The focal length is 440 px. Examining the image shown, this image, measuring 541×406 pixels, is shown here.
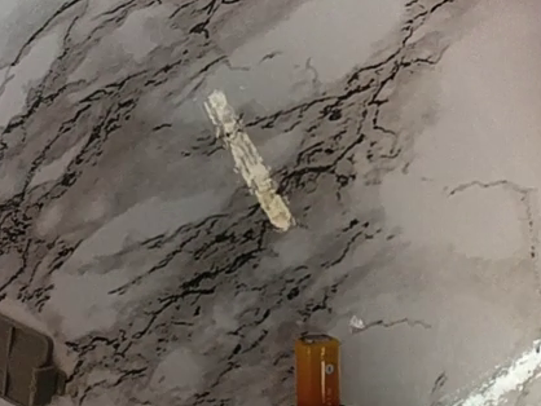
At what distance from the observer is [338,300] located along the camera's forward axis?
0.101m

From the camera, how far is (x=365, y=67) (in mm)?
107

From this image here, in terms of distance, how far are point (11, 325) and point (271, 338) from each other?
0.241ft

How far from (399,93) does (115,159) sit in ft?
0.248

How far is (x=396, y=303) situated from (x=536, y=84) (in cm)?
7.2

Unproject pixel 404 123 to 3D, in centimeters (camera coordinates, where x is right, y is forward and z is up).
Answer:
(3.3, 10.5, 2.0)

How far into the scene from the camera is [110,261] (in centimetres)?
10.7

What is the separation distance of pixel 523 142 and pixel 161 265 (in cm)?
9.9

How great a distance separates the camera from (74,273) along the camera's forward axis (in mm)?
107

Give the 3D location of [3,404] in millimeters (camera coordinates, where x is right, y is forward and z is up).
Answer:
(-81, 105, -59)

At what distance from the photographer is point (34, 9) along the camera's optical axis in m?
0.120

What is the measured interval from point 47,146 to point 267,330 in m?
0.078

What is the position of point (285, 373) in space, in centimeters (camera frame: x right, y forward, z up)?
(0.3, 9.9, -4.1)

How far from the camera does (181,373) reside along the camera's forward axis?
0.333 ft

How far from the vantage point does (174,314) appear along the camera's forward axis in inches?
4.08

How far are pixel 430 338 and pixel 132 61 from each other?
10.7 centimetres

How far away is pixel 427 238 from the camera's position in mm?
101

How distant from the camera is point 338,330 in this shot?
100 millimetres
